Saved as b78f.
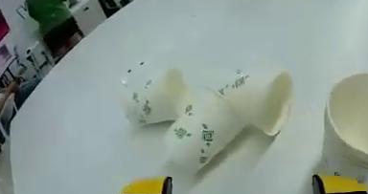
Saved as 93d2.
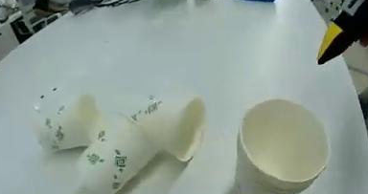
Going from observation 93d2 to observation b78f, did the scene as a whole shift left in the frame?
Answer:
no
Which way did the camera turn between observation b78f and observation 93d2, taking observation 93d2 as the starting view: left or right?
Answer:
left
